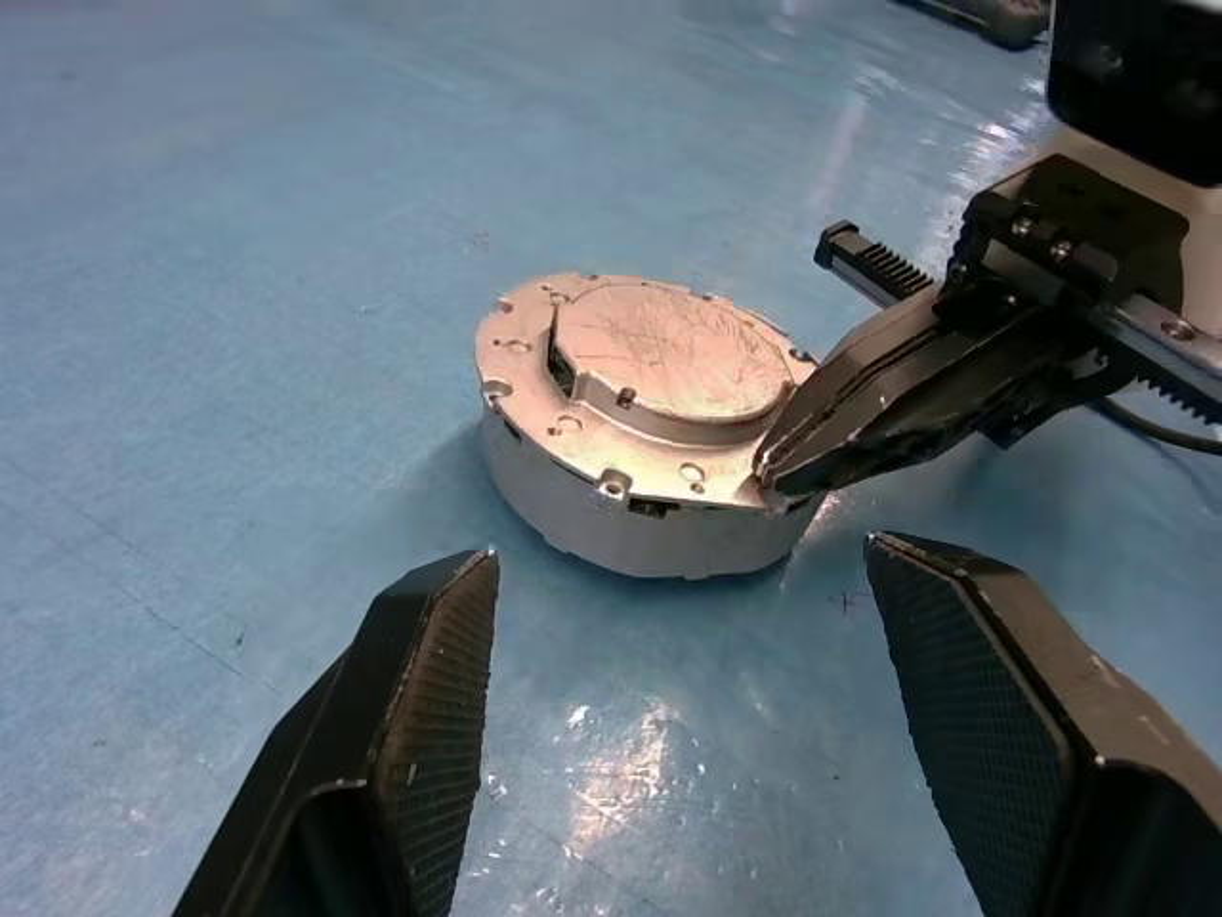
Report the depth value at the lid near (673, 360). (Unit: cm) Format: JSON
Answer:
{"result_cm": 18.0}
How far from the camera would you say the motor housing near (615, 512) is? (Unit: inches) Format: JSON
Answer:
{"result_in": 6.4}
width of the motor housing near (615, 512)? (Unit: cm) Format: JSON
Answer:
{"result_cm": 6.9}
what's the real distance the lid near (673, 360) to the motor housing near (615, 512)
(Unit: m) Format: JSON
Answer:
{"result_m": 0.041}
